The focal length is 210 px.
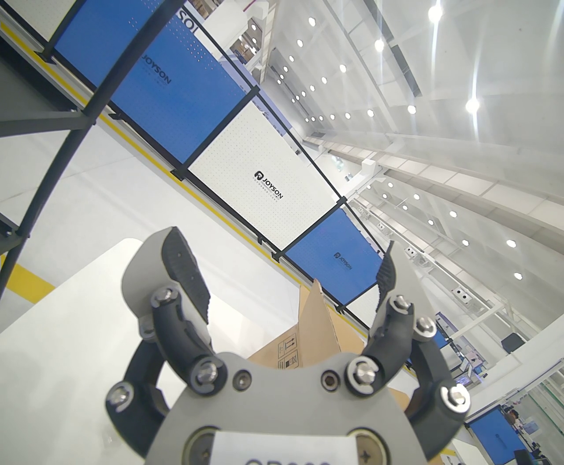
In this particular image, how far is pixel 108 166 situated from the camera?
4.684 feet

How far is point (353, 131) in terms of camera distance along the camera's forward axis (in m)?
10.906

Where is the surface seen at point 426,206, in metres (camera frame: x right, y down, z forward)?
(6.254, -1.183, 9.405)

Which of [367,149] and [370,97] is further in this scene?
[367,149]

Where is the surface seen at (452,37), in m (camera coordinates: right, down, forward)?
(4.539, -5.435, 5.176)

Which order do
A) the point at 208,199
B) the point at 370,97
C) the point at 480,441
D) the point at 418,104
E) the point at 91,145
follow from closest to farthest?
the point at 91,145
the point at 208,199
the point at 480,441
the point at 418,104
the point at 370,97

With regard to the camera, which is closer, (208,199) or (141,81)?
(141,81)

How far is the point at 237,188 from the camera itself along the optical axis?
228.6cm

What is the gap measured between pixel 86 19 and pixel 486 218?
34.505 feet

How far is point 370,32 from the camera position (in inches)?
271.33

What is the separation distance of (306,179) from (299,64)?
34.311 feet

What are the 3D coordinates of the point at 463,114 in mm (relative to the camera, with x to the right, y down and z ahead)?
(5811, -3925, 6556)

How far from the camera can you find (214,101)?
1.867 metres

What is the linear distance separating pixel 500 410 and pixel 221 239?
27.033 ft

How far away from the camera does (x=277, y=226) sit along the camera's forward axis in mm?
2578

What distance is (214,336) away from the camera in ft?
1.456

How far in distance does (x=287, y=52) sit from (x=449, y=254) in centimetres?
1173.4

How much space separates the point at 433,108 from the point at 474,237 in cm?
523.9

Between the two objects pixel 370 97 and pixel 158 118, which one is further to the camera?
pixel 370 97

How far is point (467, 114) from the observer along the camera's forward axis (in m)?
6.452

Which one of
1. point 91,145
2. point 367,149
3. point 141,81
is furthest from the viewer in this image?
point 367,149

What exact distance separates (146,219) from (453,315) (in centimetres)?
969.2

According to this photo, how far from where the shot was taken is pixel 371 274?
3111mm
